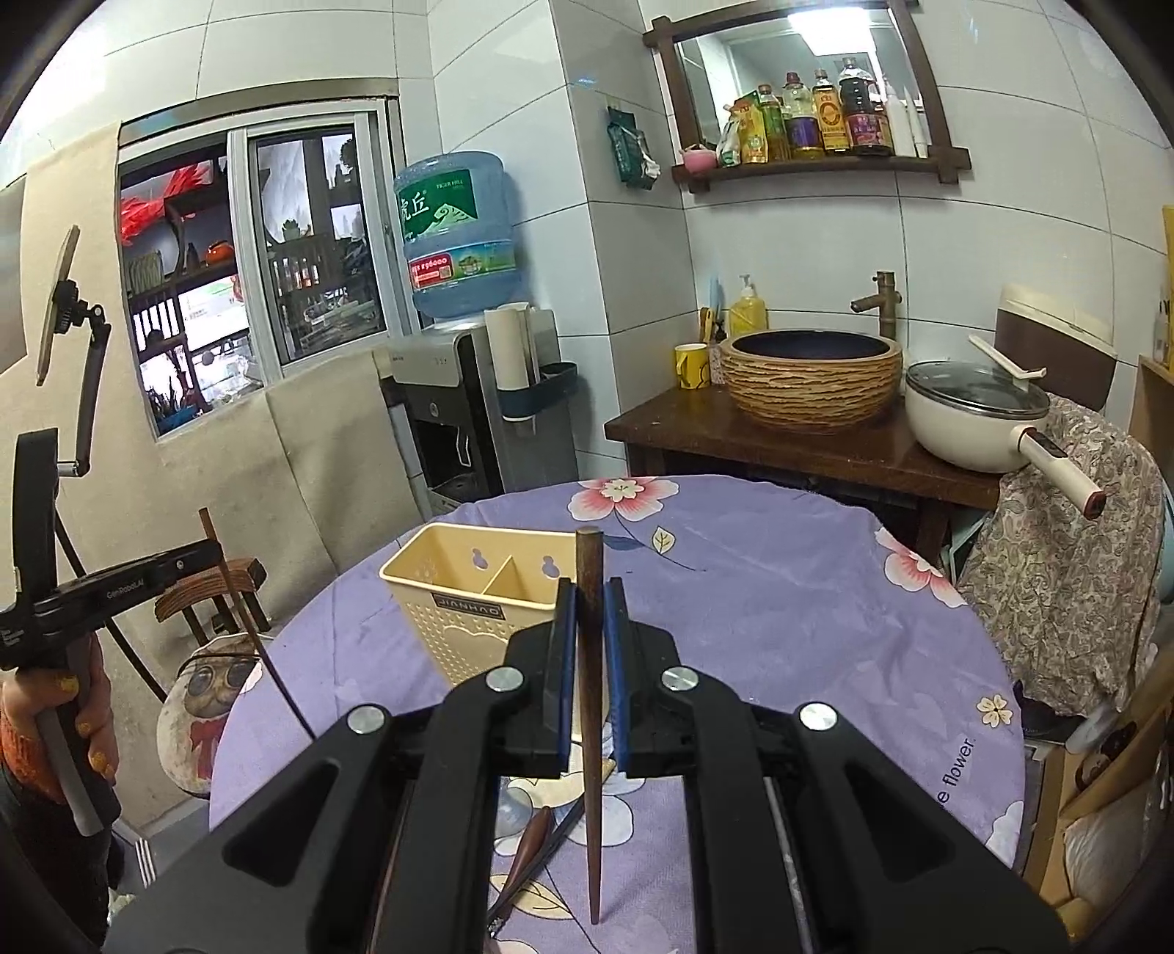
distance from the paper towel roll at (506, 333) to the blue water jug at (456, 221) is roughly 11.4 inches
